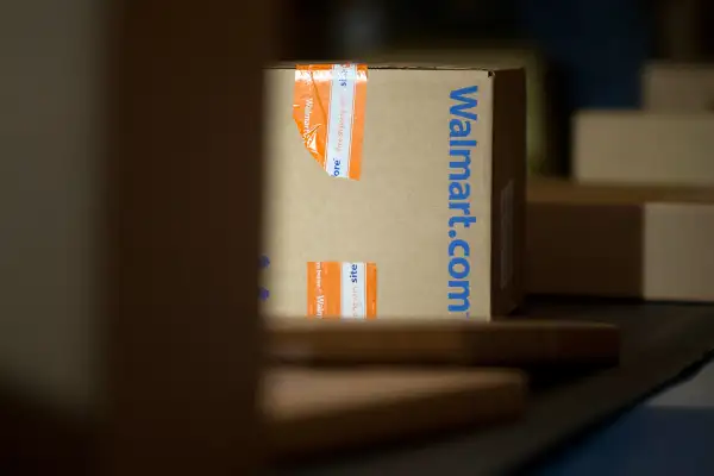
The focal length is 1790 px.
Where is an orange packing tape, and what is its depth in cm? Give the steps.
Location: (332, 116)
Endpoints: (324, 64), (340, 177)
Size in the image = √((340 − 324)² + (177 − 64)²) = 114 px
True size ≈ 12.0 cm
Distance from the camera = focal length × true size ÷ size in the image = 1790 × 12.0 ÷ 114 = 188.4 cm
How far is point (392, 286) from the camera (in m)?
1.90
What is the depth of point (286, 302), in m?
1.91
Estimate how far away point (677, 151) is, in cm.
268.2
